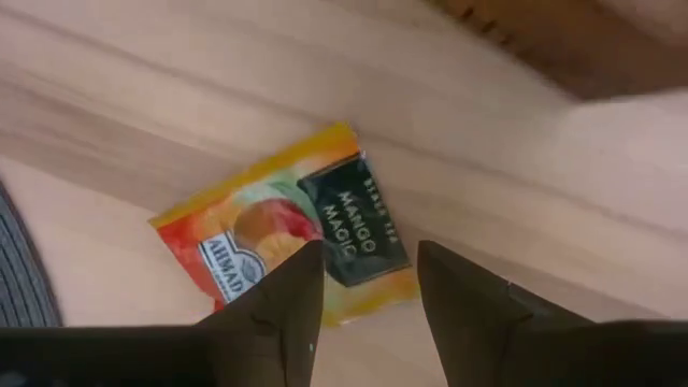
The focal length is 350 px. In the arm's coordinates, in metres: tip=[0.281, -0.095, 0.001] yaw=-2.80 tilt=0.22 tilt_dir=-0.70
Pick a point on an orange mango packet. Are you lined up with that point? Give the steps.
Orange mango packet: pixel (304, 198)
Going straight down, the gripper lands at: (374, 241)
Offset right in the picture ≈ -0.024 m
Offset up in the picture ≈ 0.015 m
Picture right, in the arm's axes = (cos(yaw), sin(yaw)) = (cos(-2.80), sin(-2.80)) = (-0.942, -0.335)
Picture up, in the arm's axes = (-sin(yaw), cos(yaw)) = (0.335, -0.942)
Move = offset right * picture right + offset up * picture up = -0.024 * (-0.942, -0.335) + 0.015 * (0.335, -0.942) = (0.028, -0.006) m
New position = tip + move = (0.281, -0.095) + (0.028, -0.006) = (0.309, -0.101) m
Distance to move = sqrt(0.028^2 + (-0.006)^2) = 0.029 m
Lined up (within 0.02 m)? 0.029 >= 0.02, so no
